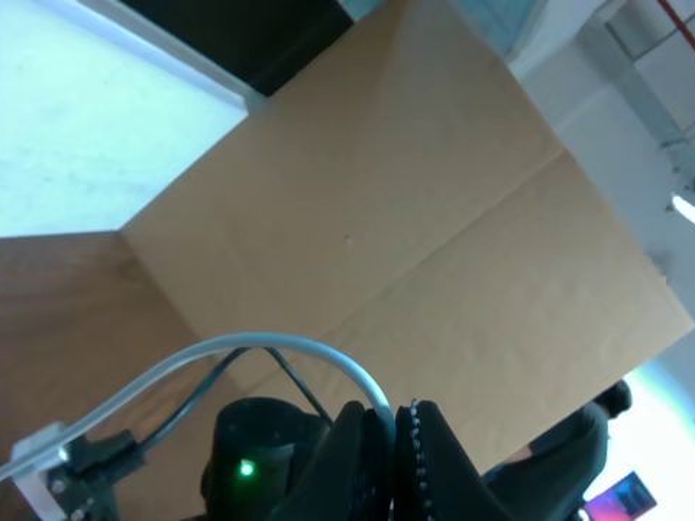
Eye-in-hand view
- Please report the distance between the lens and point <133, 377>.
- about 75.5 centimeters
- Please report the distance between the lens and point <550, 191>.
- about 82.9 centimeters
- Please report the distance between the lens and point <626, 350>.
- about 82.1 centimeters
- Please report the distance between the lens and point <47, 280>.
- about 74.2 centimeters
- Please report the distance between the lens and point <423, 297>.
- about 88.7 centimeters
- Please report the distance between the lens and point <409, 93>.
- about 85.7 centimeters
